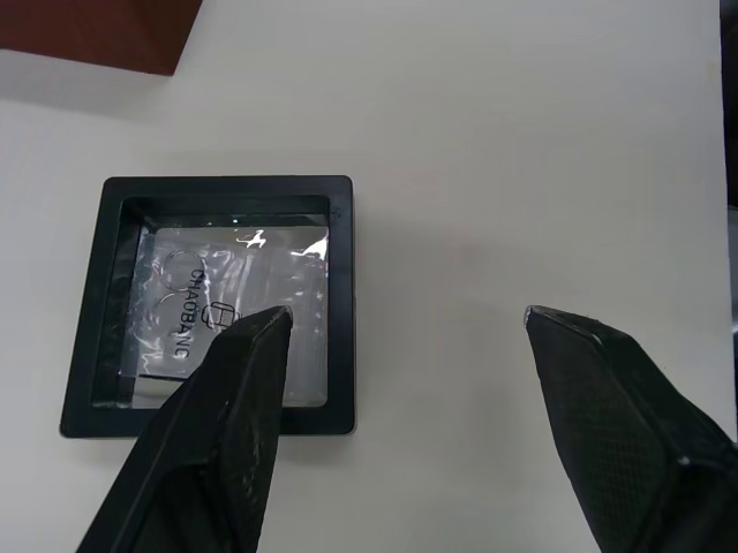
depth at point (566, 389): 8.0 centimeters
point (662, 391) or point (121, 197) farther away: point (121, 197)
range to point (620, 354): 7.0 centimeters
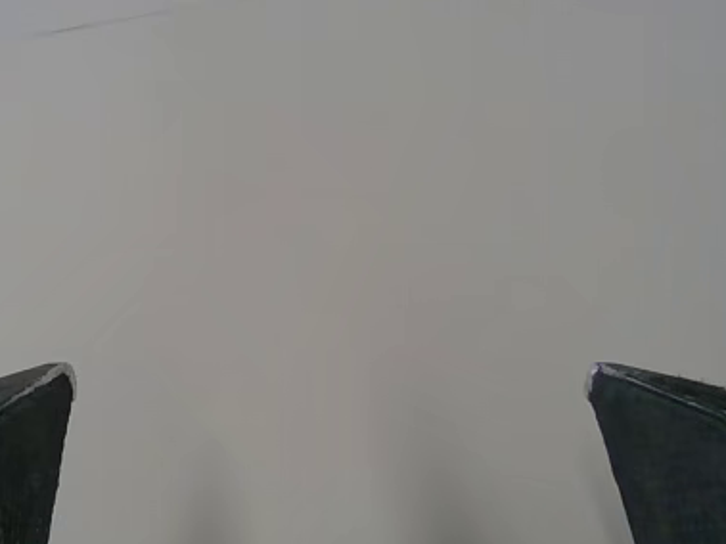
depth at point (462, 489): 14.3 centimeters
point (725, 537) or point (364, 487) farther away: point (364, 487)
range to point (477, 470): 14.5 centimeters
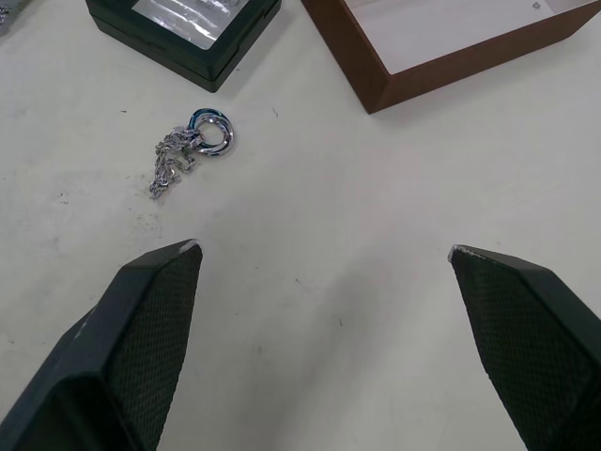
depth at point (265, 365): 14.7 centimeters
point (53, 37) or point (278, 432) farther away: point (53, 37)
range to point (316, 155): 17.9 centimeters
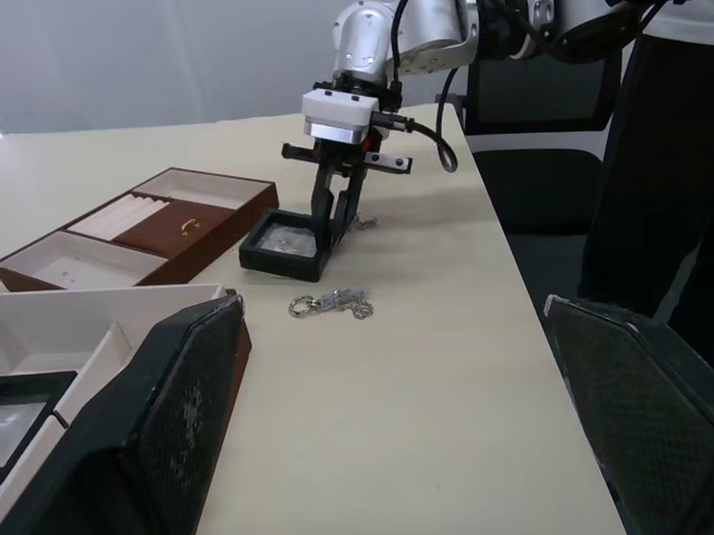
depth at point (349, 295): 33.8 centimeters
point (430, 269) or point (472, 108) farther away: point (472, 108)
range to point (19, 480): 20.6 centimeters
